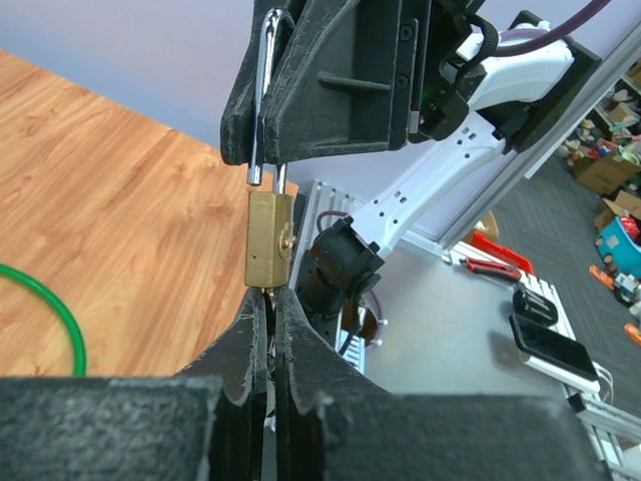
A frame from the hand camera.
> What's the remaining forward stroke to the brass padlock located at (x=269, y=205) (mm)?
5 millimetres.
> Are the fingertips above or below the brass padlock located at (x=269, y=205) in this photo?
Below.
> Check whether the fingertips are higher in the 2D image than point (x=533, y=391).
Yes.
